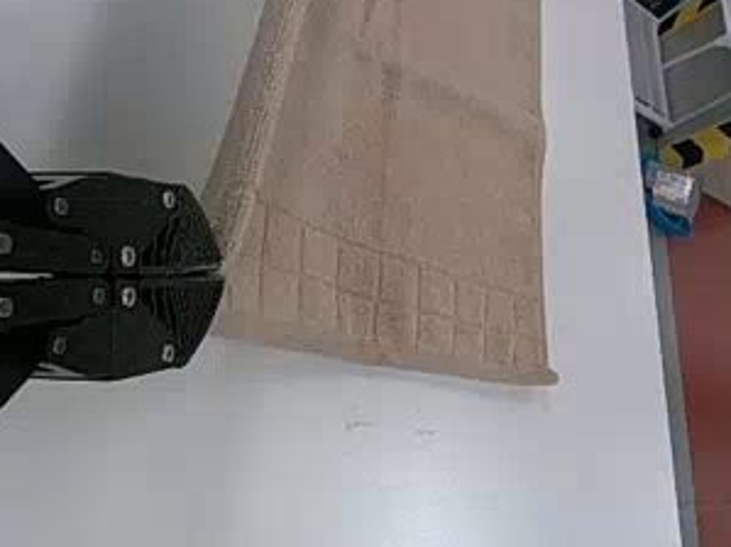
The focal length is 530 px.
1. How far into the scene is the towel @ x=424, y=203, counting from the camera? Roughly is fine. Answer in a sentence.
The towel @ x=424, y=203 sits about 365 mm away.
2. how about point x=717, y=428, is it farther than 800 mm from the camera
yes
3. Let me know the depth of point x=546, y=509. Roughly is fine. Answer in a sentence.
Its depth is about 363 mm.
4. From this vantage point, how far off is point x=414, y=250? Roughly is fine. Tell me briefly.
Close to 352 mm.
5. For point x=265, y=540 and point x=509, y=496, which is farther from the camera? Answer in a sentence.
It would be point x=509, y=496.
